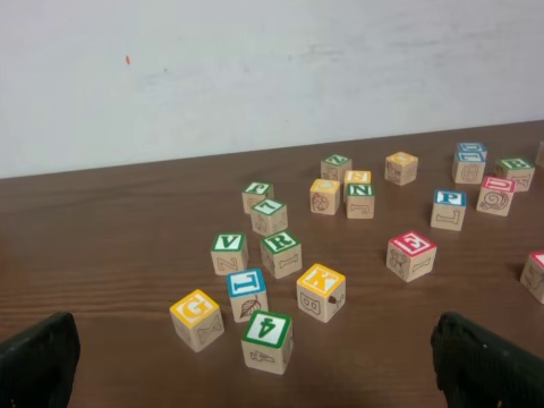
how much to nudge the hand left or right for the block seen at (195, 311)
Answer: Relative to the jaws, the side-to-side position of the block seen at (195, 311) is 4.4 cm to the left.
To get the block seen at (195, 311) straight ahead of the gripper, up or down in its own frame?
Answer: In the gripper frame, the vertical direction toward the block seen at (195, 311) is down.
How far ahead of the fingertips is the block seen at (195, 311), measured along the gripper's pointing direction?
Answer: The approach depth from the fingertips to the block seen at (195, 311) is about 15.1 cm.
